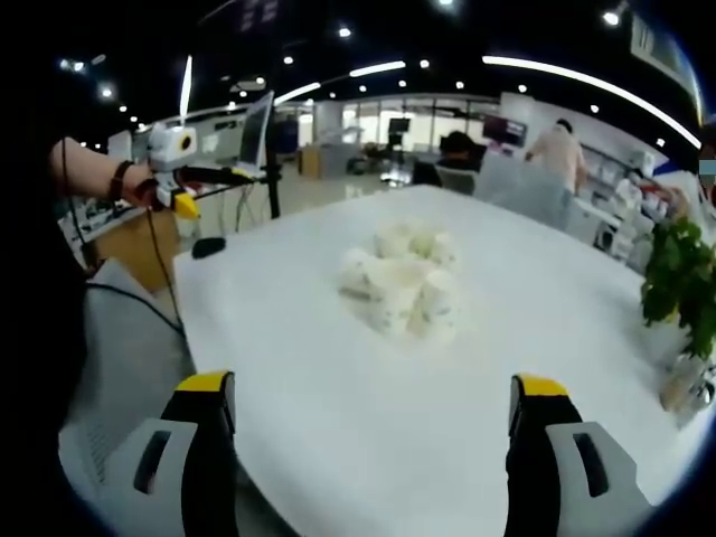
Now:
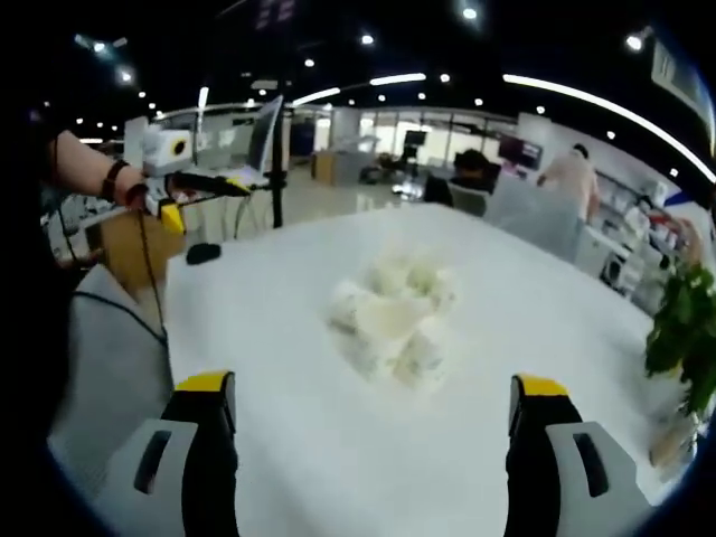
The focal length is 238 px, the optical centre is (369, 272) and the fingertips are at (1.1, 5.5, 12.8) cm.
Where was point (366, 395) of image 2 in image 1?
[380, 351]
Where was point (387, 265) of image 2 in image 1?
[390, 234]
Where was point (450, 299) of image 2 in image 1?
[450, 260]
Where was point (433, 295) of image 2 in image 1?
[434, 258]
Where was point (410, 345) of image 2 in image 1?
[420, 295]
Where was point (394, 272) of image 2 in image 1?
[396, 240]
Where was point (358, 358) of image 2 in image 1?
[372, 316]
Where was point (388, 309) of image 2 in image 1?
[396, 268]
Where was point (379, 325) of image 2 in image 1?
[391, 278]
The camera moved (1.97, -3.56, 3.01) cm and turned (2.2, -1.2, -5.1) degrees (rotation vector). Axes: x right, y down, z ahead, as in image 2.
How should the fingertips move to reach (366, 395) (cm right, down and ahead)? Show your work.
Match in image 1: (380, 351)
Lens distortion: too large to triangulate
Depth by eye ≈ 26.0 cm
Right of the camera ≈ -0.4 cm
Down from the camera ≈ 14.8 cm
From the fingertips = (right, down, depth) - fingertips = (-0.4, 14.8, 26.0) - (1.1, 5.5, 12.8) = (-1.5, 9.3, 13.2) cm
Between the fingers? no
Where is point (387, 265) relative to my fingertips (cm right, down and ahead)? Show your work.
Match in image 1: (390, 234)
Lens distortion: small
Without the rotation = (390, 234) rotated by (-2.2, 1.2, 5.1) degrees = (398, 245)
Disparity in y = 245 - 265 = -20 px
Pixels from centre = 245 - 272 = -27 px
Depth = (focal length * move down - pixels from centre * move ahead) / disparity = (238 * (-3.56) - (-27) * 3.01) / (-20) = (-847.28 - (-81.27)) / (-20) = -766.01 / (-20) = 38.3 cm
Right of the camera = (x - centre x) * depth / focal length = (387 - 369) * 38.3 / 238 = 2.9 cm
Down from the camera = (y - centre y) * depth / focal length = (265 - 272) * 38.3 / 238 = -1.1 cm
From the fingertips = (right, down, depth) - fingertips = (2.9, -1.1, 38.3) - (1.1, 5.5, 12.8) = (1.8, -6.6, 25.5) cm
Between the fingers? no
